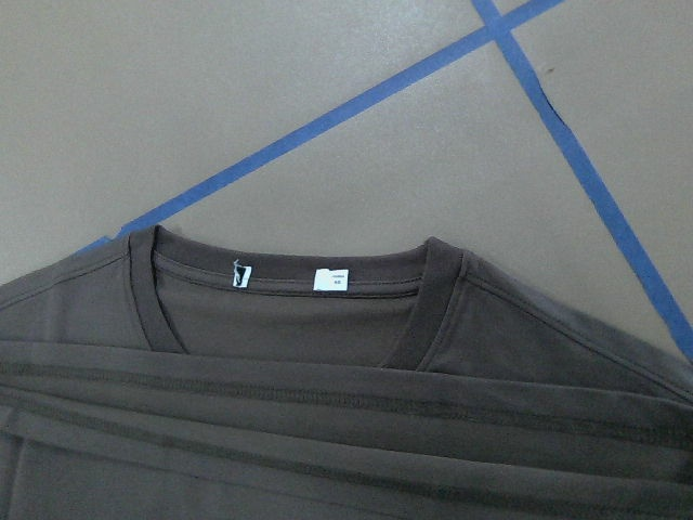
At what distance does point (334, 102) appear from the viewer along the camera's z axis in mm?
301

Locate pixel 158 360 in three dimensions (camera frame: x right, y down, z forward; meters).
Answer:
(-0.108, 0.058, 0.285)

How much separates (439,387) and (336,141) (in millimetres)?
151

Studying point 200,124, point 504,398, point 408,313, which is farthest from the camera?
point 200,124

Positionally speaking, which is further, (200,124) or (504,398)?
(200,124)

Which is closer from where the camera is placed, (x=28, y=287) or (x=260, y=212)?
(x=260, y=212)

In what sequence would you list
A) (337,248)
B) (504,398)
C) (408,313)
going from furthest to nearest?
1. (337,248)
2. (408,313)
3. (504,398)

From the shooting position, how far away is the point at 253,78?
1.036 feet

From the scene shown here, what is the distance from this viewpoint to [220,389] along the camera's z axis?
10.77 inches

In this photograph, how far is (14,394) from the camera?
0.30 meters

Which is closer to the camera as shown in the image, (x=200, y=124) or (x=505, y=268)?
(x=505, y=268)

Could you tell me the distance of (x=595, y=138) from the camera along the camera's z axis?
264mm

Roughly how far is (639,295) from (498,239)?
0.07 metres

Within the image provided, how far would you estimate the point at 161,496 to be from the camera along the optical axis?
0.895 ft

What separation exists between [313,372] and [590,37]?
0.23 metres

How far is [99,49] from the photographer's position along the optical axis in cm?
34.7

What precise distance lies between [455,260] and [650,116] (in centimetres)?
12.7

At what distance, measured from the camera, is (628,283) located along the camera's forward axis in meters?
0.25

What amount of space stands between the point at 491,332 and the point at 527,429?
0.05m

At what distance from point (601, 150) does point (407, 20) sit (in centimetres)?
13.4

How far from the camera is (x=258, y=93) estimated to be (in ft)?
1.03

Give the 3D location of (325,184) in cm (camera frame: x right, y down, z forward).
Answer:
(-1.3, -4.3, 29.4)

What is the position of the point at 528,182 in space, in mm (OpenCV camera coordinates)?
(97, -41, 268)
